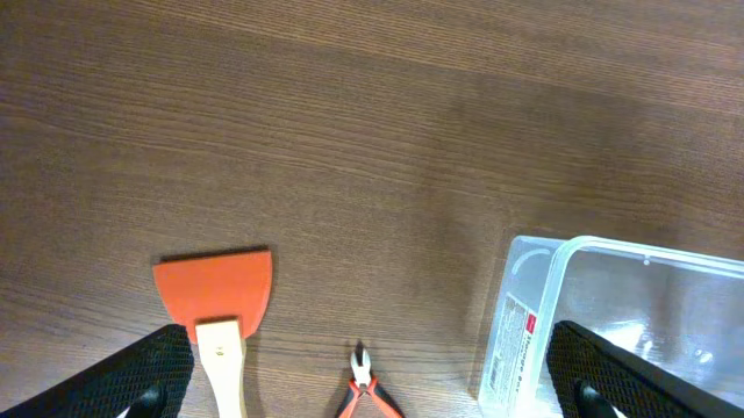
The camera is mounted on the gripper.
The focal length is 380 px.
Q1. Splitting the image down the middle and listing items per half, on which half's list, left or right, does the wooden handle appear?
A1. left

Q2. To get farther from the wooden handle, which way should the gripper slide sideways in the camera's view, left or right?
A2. right

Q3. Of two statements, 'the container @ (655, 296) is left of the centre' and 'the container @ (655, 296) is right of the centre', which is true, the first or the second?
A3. the second

